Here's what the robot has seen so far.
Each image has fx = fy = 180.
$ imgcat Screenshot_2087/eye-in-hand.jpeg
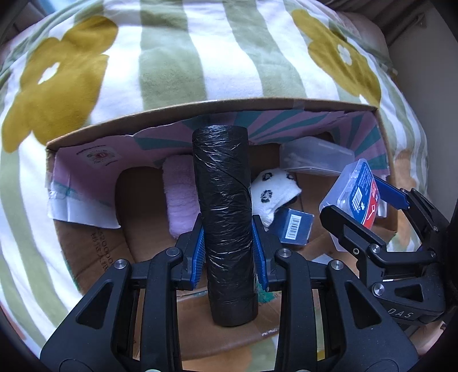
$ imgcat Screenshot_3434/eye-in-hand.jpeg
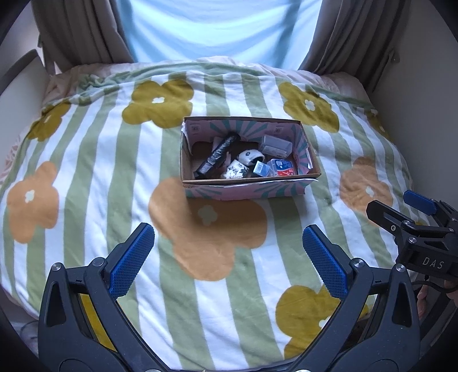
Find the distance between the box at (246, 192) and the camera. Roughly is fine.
Approximately 16 inches
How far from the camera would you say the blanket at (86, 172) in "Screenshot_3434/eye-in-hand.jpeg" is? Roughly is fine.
Approximately 15 inches
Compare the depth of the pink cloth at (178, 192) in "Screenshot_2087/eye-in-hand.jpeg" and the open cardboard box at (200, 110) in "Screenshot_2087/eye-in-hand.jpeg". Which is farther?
The pink cloth
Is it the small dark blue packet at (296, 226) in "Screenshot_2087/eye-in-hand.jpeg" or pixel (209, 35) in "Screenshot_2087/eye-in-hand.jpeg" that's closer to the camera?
The small dark blue packet at (296, 226) in "Screenshot_2087/eye-in-hand.jpeg"
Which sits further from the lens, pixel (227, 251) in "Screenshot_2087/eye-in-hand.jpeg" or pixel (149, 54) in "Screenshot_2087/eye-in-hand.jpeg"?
Pixel (149, 54) in "Screenshot_2087/eye-in-hand.jpeg"
